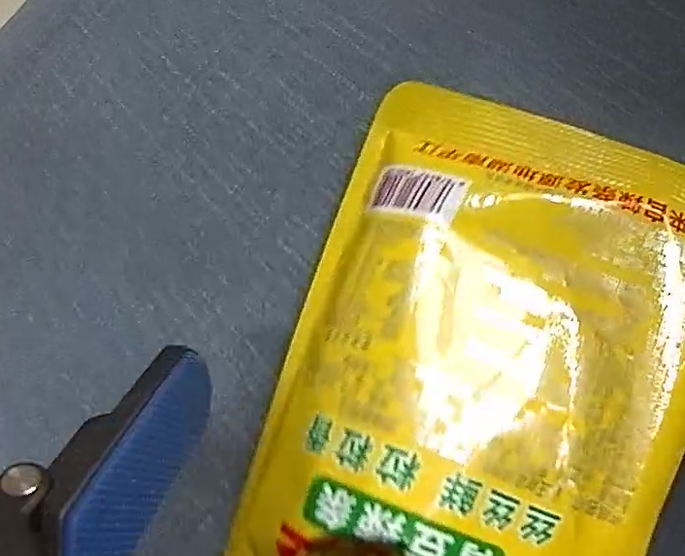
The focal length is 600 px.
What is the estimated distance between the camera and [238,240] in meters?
0.141

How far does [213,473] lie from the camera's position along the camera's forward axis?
13.2cm

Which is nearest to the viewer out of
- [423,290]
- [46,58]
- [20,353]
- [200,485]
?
[423,290]

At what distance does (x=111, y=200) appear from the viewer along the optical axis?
0.156 meters

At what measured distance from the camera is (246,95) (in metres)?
0.150

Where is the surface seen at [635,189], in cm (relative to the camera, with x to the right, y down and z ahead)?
(5.7, -1.6, 10.5)

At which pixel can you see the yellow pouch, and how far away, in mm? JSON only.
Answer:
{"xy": [492, 423], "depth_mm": 96}

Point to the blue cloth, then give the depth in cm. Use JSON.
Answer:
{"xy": [230, 16], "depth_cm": 15.8}

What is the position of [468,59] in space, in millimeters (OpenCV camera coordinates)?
(29, -52, 133)

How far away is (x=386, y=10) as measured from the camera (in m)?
0.143

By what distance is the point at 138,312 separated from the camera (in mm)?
146

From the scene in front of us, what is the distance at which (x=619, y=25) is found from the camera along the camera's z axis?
0.124m

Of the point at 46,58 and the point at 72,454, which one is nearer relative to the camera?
the point at 72,454

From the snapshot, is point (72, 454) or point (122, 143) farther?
point (122, 143)

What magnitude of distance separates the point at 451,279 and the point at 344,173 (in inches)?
1.75

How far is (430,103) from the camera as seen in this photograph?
0.127 metres

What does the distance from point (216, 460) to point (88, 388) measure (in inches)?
1.65

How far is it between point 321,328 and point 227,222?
43 millimetres

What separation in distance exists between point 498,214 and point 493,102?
0.036 metres
